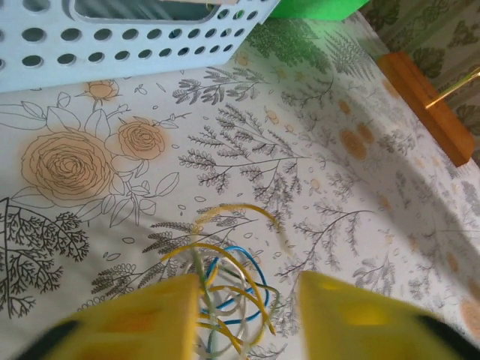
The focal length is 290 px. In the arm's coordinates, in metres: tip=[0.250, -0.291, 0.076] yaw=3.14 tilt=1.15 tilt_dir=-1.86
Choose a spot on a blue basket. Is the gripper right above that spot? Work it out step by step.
Blue basket: pixel (112, 45)
Where the gripper would land: (179, 317)
Error right in the picture ≈ -0.065 m
Error up in the picture ≈ 0.117 m
Picture right, in the arm's axes = (cos(yaw), sin(yaw)) = (cos(3.14), sin(3.14)) = (-1.000, 0.002)
Picture up, in the arm's axes = (-sin(yaw), cos(yaw)) = (-0.002, -1.000)
Move = error right × picture right + error up × picture up = -0.065 × (-1.000, 0.002) + 0.117 × (-0.002, -1.000) = (0.065, -0.117) m
Goal = tip + move = (0.250, -0.291) + (0.065, -0.117) = (0.315, -0.408) m
Length of the move = √(0.065² + (-0.117)²) = 0.134 m
Lined up (within 0.02 m)? 0.134 ≥ 0.02, so no
